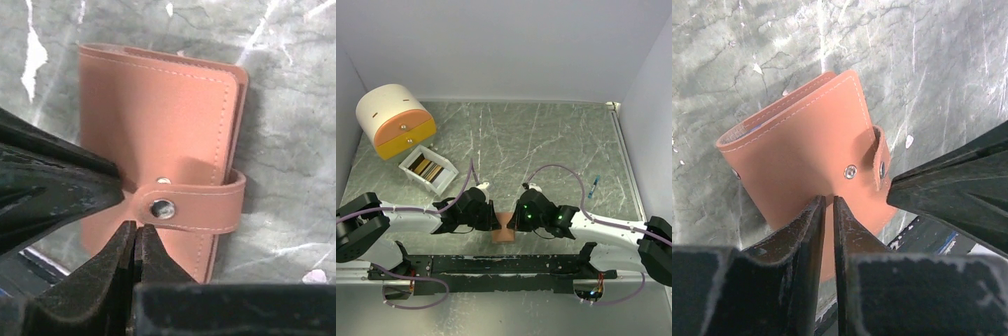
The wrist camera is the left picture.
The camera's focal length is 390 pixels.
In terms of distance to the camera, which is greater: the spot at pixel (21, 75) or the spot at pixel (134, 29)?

The spot at pixel (21, 75).

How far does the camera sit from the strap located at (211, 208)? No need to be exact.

150 mm.

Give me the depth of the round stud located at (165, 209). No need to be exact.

157 mm.

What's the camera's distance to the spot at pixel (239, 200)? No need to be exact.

153 mm.

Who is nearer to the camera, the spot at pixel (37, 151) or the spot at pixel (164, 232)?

The spot at pixel (37, 151).

